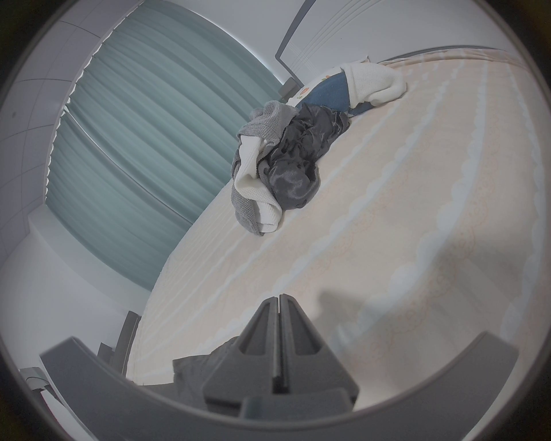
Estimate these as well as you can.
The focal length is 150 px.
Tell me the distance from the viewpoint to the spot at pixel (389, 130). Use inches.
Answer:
around 6.4 inches
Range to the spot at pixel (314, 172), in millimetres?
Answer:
around 225 millimetres
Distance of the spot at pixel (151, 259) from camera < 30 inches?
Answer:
no
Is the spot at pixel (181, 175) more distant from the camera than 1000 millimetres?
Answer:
yes
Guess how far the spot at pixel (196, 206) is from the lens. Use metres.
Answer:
around 1.499 metres
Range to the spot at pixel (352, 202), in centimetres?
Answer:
around 14.6 centimetres
